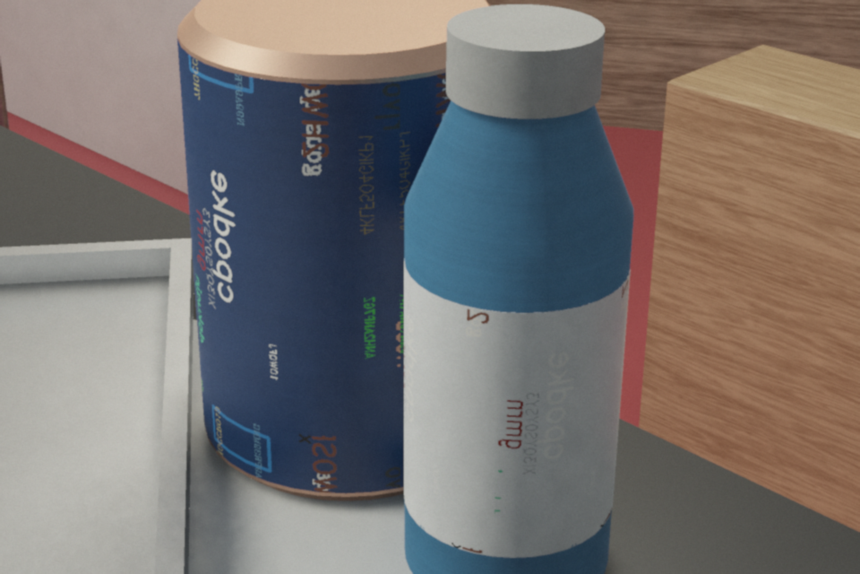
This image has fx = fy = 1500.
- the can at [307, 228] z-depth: 12.6 inches
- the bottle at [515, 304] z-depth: 11.3 inches
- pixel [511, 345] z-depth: 11.4 inches
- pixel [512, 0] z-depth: 115.8 inches
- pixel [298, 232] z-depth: 12.7 inches
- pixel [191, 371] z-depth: 15.9 inches
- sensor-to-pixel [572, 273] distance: 11.3 inches
